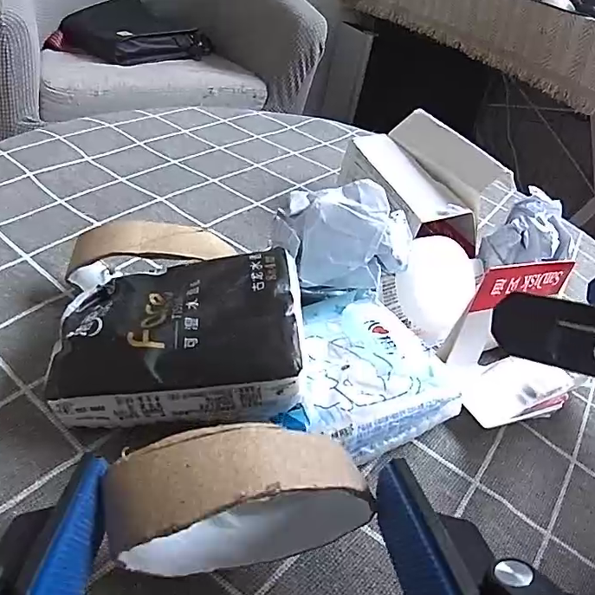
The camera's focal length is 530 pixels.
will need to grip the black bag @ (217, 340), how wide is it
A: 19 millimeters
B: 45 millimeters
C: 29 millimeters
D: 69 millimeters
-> D
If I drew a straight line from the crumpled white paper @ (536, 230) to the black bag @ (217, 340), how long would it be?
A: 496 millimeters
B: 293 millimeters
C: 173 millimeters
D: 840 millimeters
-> C
